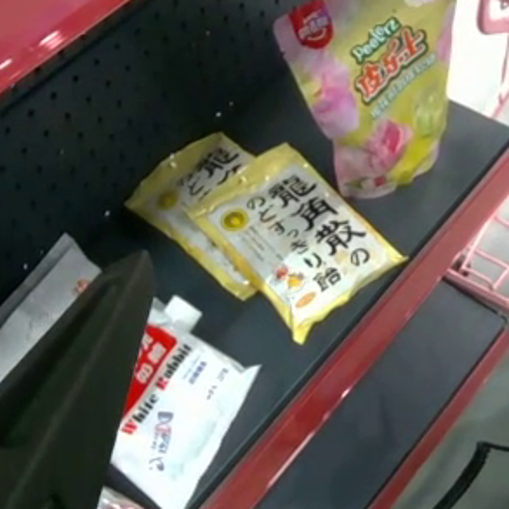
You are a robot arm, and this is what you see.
Prompt: Where is the white packet located with respect to the camera? Answer as x, y, z in cm, with axes x right, y down, z forward.
Response: (-11.7, 6.8, 48.0)

